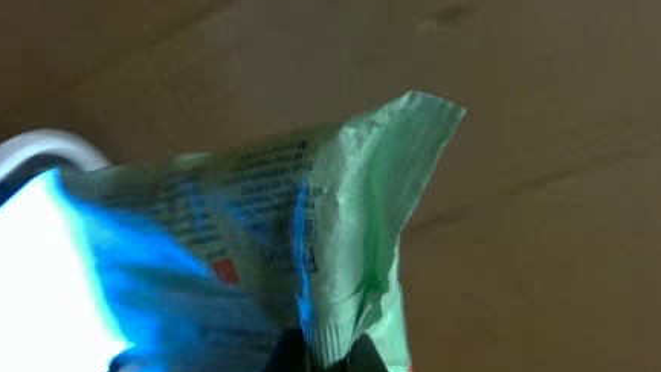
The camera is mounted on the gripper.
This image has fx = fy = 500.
Operator: Tell me the distance from the viewpoint to the point at <484, 301>. (in mm) Just the number.
Robot: 288
Operator: Distance from camera: which is greater, the point at <86, 139> or the point at <460, 9>?
Robot: point at <86, 139>
Operator: Is the point at <14, 55> less than 400 mm from the camera?
Robot: Yes
Operator: I need to know if the point at <217, 122> is closer than 600 mm to the camera.
Robot: Yes
Operator: I'd like to know the distance between the point at <257, 14> and the point at <460, 9>. (in mm) Just the number.
Robot: 87
Operator: Tell me the distance from the viewpoint to the point at <263, 76>. (in mm) Just the number.
Robot: 226
Operator: Distance of the point at <257, 14> from the lens, in mm? Just the number.
Robot: 213
